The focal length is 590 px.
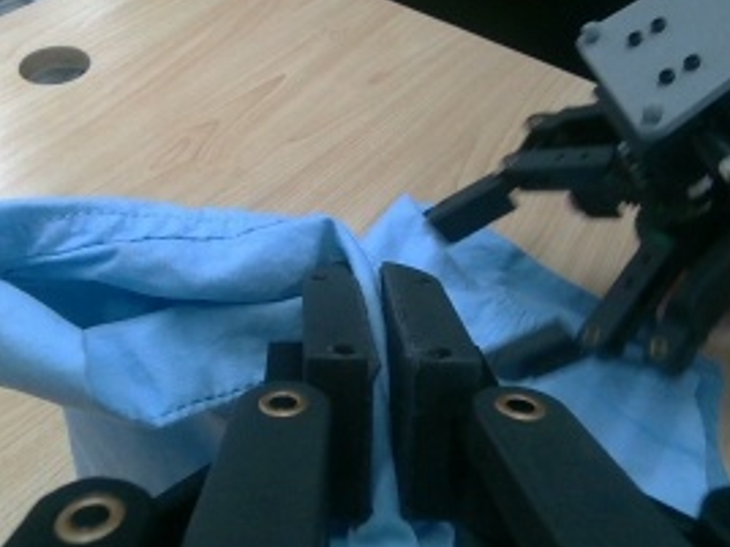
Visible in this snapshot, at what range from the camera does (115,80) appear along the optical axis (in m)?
0.40

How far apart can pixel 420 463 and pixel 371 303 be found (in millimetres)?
31

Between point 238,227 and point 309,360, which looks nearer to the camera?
point 309,360

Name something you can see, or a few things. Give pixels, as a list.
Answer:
- blue cloth (129, 300)

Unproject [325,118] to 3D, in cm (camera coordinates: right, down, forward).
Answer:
(-2.8, -10.5, 40.3)

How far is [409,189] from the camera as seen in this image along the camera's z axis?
1.210 ft

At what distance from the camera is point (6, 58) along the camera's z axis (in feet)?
1.33

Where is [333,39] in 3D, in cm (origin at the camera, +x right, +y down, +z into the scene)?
(-2.5, -18.3, 46.5)

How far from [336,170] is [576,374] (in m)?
0.18

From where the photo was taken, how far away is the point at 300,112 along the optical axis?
1.326 ft

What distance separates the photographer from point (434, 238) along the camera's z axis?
30.9cm

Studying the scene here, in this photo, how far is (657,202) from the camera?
0.751 ft

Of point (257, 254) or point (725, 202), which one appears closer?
point (257, 254)

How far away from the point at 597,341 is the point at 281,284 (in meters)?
0.15

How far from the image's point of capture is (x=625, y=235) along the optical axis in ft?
1.20

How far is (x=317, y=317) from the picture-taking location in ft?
0.30

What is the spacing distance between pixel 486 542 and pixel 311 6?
493 mm

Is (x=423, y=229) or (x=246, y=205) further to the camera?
(x=246, y=205)
